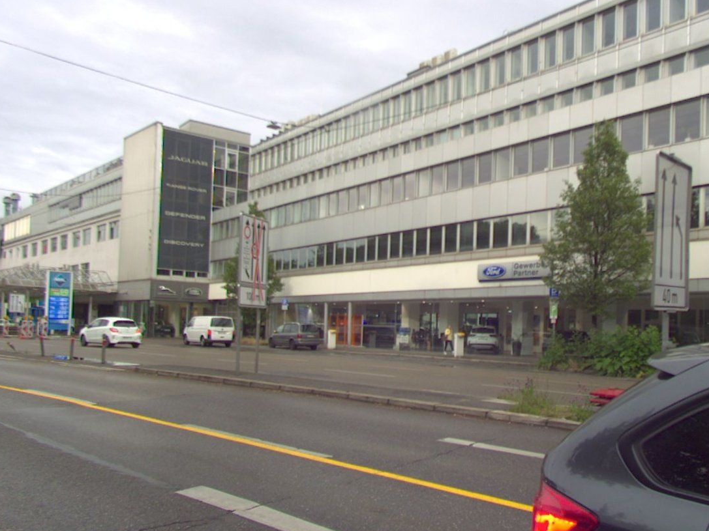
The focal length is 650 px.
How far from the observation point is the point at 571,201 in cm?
2482

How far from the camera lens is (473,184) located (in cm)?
3504

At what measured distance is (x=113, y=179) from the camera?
230 ft

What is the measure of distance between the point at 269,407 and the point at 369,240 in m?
35.0

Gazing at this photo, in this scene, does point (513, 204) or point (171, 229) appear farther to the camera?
point (171, 229)

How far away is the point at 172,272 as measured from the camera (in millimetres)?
61334

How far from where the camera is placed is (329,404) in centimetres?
1086

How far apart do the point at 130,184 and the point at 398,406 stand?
196 ft

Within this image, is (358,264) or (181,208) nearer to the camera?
(358,264)

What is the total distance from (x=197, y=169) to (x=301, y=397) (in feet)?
178

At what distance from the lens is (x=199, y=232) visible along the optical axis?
6308cm

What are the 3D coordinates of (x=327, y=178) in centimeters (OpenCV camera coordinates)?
(-219, -706, 5508)

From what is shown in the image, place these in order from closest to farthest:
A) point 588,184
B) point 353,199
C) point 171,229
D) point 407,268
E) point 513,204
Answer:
point 588,184
point 513,204
point 407,268
point 353,199
point 171,229

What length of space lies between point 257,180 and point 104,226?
18.2 m

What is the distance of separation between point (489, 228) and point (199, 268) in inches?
1417

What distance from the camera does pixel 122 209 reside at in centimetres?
6622

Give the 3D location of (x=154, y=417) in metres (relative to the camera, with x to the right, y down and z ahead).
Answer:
(-2.93, 2.18, 9.76)

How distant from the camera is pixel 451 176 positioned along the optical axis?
40.0 metres

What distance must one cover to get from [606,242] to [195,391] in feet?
56.7

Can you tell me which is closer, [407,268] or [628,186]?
[628,186]

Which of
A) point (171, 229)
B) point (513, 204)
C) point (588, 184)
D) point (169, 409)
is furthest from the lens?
point (171, 229)

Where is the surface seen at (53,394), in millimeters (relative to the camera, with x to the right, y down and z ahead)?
(-5667, 2392, 12730)

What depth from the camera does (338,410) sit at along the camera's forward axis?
10392mm
